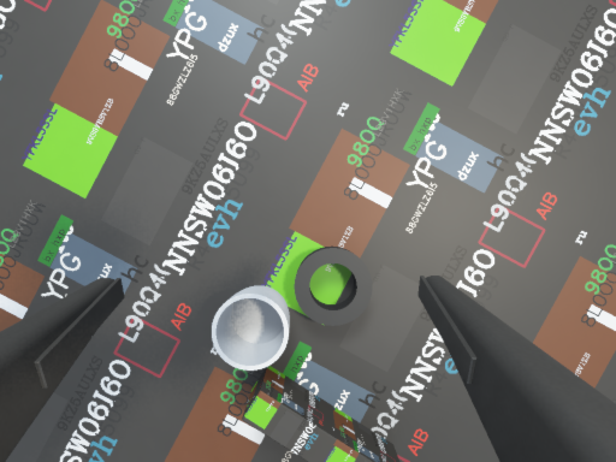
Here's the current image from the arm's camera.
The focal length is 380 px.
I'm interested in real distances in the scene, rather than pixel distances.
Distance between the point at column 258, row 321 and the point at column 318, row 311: 45 mm
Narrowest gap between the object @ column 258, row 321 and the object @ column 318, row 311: 8 mm
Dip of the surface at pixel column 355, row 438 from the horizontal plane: 90 degrees
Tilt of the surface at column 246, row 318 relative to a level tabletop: 0 degrees
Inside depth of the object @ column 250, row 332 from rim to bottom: 38 mm
